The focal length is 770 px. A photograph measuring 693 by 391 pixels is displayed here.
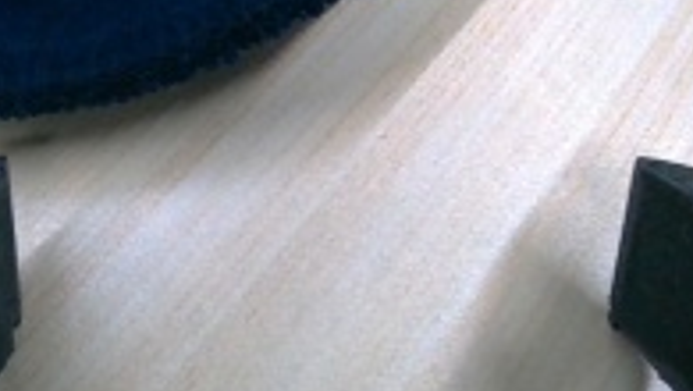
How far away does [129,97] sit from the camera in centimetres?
10.9

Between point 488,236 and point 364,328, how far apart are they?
0.022m

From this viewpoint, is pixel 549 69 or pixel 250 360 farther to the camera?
pixel 549 69

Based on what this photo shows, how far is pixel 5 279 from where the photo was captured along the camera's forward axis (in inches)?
3.32

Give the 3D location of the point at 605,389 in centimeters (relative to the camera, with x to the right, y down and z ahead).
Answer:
(3.3, 2.5, 10.7)

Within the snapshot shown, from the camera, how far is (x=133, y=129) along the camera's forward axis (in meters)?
0.111

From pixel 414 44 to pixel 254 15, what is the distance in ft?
0.089

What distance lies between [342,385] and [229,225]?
0.027 m

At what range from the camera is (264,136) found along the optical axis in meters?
0.114

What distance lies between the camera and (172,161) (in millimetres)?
111

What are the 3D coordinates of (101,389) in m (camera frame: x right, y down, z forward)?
(-0.032, 0.025, 0.098)

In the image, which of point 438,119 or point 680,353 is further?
point 438,119

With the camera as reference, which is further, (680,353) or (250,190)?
(250,190)

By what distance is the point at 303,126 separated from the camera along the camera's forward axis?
11.5cm

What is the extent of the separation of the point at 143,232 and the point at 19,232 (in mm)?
18

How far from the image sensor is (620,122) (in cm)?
12.2

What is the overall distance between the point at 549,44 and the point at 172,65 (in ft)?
0.195

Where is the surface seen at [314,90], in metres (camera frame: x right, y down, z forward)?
(-0.005, -0.016, 0.117)

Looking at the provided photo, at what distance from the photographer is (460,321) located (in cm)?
10.8

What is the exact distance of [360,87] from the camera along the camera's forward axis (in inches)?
4.67

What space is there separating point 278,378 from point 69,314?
29 mm
